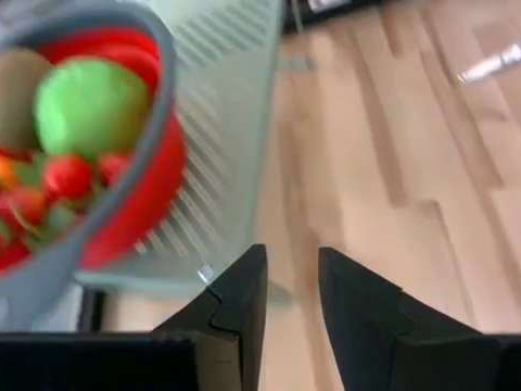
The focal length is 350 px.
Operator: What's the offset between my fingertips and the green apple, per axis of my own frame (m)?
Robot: Left 0.110 metres, up 0.041 metres, forward 0.117 metres.
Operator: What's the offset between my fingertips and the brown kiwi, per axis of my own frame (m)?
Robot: Left 0.179 metres, up 0.047 metres, forward 0.143 metres.
